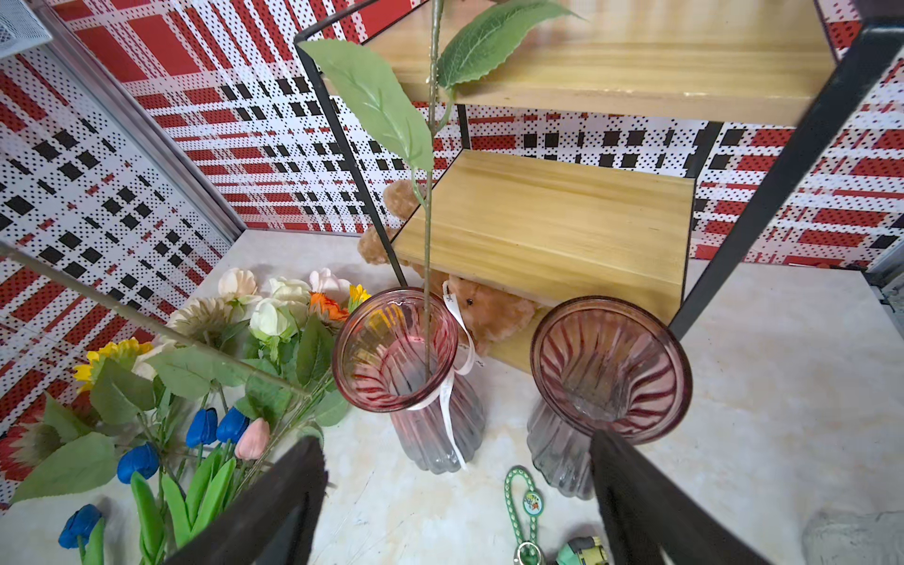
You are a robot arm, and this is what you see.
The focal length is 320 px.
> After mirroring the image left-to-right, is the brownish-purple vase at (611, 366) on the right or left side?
left
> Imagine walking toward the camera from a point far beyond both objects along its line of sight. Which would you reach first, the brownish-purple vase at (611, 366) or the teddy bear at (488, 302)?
the teddy bear
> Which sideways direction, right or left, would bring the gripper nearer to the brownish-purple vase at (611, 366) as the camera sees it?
right
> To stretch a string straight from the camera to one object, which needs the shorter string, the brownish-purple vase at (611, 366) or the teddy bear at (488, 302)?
the brownish-purple vase
